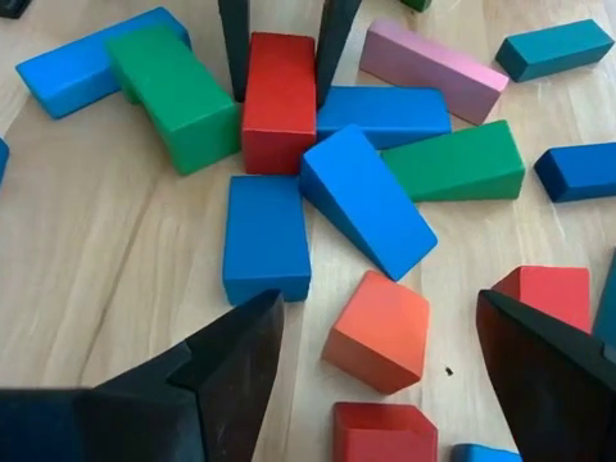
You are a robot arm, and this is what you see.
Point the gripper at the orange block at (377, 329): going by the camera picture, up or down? Down
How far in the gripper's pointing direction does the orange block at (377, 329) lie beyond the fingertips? 1.5 centimetres
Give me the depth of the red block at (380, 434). 12.3 centimetres
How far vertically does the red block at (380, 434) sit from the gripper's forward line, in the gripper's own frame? Down: 4.4 centimetres
